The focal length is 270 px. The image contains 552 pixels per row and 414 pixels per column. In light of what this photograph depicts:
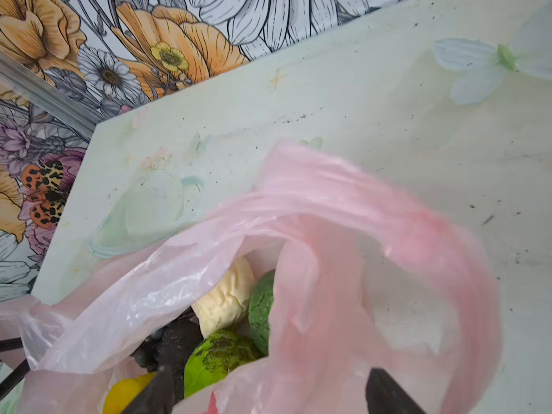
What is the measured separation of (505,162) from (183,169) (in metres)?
0.392

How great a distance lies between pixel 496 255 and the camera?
0.646ft

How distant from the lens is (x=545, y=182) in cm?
20.2

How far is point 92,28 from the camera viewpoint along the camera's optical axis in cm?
47.7

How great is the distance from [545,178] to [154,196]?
461mm

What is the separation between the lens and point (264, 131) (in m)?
0.369

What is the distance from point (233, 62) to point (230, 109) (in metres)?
0.113

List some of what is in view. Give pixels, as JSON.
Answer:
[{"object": "yellow fruit", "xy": [124, 392]}, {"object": "bag", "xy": [309, 249]}]

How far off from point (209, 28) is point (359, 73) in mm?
258

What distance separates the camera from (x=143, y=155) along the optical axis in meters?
0.505

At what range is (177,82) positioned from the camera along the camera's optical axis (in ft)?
1.808

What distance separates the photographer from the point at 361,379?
166 mm

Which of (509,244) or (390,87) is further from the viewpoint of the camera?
(390,87)

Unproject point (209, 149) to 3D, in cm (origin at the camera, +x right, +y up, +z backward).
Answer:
(-10.2, 7.9, -41.2)

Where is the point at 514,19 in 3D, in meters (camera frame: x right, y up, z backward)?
(0.215, 0.157, -0.264)

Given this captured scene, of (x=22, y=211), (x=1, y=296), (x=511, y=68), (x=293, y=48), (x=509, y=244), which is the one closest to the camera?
(x=509, y=244)

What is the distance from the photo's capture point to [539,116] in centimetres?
22.1

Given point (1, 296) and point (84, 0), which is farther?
point (1, 296)
